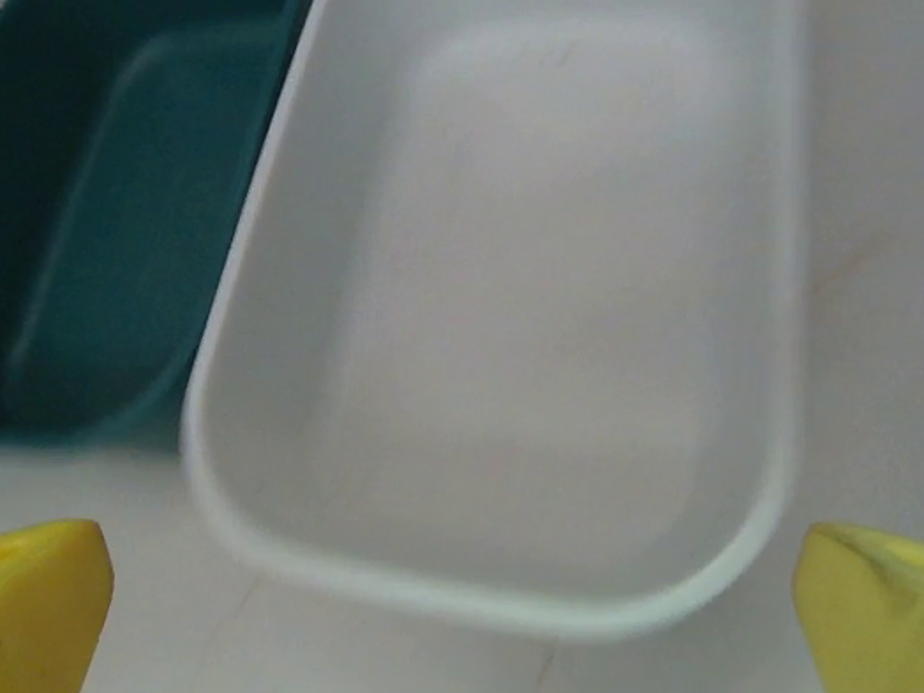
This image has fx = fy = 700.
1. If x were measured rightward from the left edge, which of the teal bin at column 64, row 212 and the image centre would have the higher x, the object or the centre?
the centre
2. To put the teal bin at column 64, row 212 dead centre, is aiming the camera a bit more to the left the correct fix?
yes
